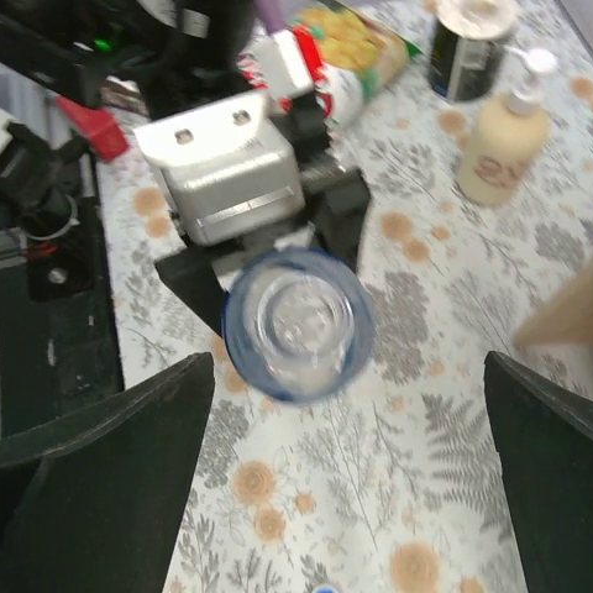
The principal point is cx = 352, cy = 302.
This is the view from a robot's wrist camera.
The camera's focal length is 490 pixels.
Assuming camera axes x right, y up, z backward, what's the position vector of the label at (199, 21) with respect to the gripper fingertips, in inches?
(-2.4, 5.2, -1.8)
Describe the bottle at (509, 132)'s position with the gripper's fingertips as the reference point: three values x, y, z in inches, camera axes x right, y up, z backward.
(6.4, 7.5, -13.5)
